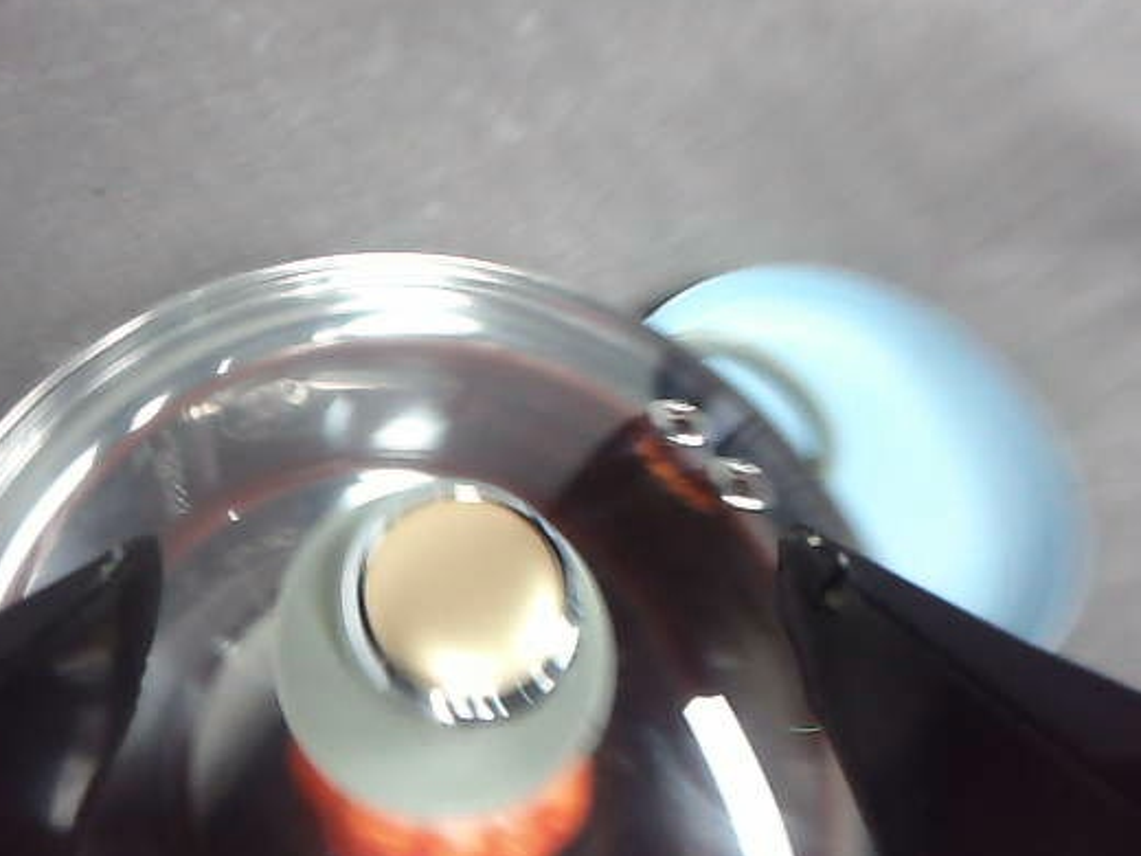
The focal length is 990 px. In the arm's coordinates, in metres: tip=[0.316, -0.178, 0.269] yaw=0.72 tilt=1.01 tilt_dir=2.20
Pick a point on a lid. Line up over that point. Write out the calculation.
Lid: at (464, 519)
Going straight down, the gripper lands at: (417, 778)
Gap right in the picture ~ 0.005 m
Gap up in the picture ~ 0.042 m
Picture right, in the arm's axes = (cos(yaw), sin(yaw)) = (cos(0.72), sin(0.72)) = (0.752, 0.659)
Picture up, in the arm's axes = (-sin(yaw), cos(yaw)) = (-0.659, 0.752)
Move = gap right * picture right + gap up * picture up = 0.005 * (0.752, 0.659) + 0.042 * (-0.659, 0.752) = (-0.024, 0.035) m
Goal = tip + move = (0.316, -0.178) + (-0.024, 0.035) = (0.292, -0.143) m
Length of the move = sqrt((-0.024)**2 + 0.035**2) = 0.042 m
Lined up before the move (within 0.02 m)? 0.042 >= 0.02, so no
